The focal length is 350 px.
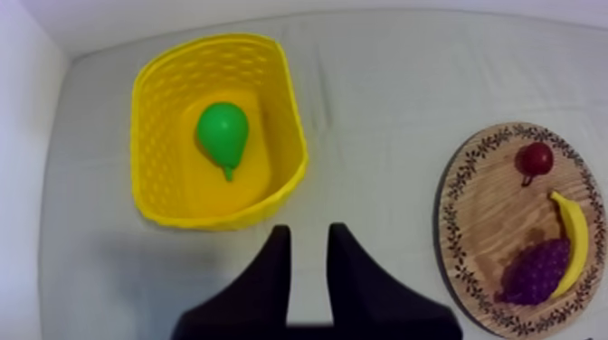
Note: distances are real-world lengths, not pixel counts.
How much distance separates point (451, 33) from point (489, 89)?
0.415ft

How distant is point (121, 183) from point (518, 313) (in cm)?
60.0

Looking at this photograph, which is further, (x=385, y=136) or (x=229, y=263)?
(x=385, y=136)

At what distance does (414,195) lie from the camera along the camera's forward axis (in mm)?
457

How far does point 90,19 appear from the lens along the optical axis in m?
0.476

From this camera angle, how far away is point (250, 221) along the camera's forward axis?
14.91 inches

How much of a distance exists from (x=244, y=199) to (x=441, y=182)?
0.270m

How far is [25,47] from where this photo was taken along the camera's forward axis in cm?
41.8

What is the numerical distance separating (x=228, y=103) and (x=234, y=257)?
197 mm

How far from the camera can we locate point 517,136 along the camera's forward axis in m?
0.469

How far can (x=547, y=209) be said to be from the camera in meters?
0.439

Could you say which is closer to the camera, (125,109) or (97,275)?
(97,275)

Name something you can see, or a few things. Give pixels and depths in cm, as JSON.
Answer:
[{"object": "cloth", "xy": [388, 89], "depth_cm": 51.0}, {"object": "wooden board", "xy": [479, 212], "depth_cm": 44.3}, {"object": "yellow basket", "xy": [154, 127], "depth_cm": 41.8}, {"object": "small red fruit", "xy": [534, 160], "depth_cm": 42.8}, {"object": "pear", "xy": [223, 131], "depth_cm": 42.0}]

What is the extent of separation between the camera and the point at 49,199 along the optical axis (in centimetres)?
46.2

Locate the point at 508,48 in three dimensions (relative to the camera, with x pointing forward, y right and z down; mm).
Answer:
(539, 382, -231)

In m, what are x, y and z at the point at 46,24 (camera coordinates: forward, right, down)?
(0.453, -0.454, -0.262)

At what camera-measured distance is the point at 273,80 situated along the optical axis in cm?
44.1
